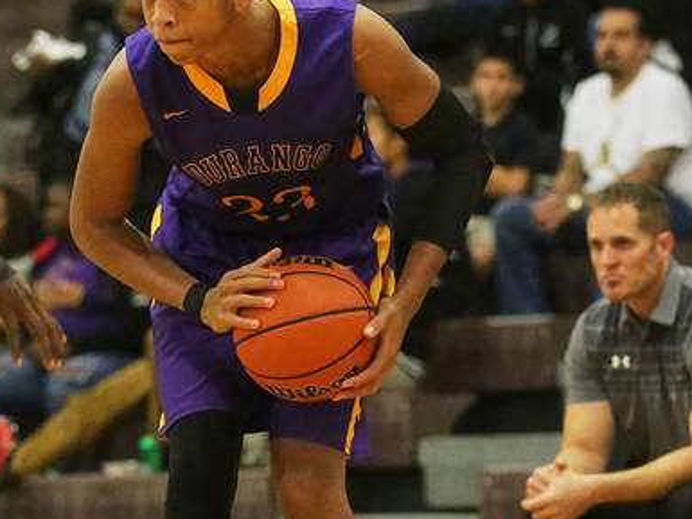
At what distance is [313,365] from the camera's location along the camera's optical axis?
758 centimetres

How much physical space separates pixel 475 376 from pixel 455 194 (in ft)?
28.5

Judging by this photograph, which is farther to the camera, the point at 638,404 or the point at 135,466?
the point at 135,466

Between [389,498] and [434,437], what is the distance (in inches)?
14.4

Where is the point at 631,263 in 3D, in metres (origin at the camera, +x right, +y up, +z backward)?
(0.68, -0.01, -10.80)

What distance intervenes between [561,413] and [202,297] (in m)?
8.72

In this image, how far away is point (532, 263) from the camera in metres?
16.7

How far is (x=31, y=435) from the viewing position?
18.2 m

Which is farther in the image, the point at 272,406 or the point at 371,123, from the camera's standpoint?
the point at 371,123

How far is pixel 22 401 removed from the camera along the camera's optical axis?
18.3 meters

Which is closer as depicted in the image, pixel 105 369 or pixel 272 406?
pixel 272 406

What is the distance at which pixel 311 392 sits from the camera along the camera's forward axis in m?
7.70

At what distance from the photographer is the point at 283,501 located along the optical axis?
26.3 ft

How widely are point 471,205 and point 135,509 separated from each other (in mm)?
8844

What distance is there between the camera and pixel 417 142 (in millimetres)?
8220

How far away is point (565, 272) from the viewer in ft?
55.2

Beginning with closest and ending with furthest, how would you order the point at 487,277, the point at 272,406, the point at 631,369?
the point at 272,406
the point at 631,369
the point at 487,277

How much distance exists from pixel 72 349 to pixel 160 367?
406 inches

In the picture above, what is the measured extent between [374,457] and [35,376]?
2167 millimetres

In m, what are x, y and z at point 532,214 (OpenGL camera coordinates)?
(0.69, 0.17, -16.63)

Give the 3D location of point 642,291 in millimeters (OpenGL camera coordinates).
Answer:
(715, -78, -10892)

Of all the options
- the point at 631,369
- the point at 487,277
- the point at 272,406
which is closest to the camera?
the point at 272,406

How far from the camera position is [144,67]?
25.6 ft
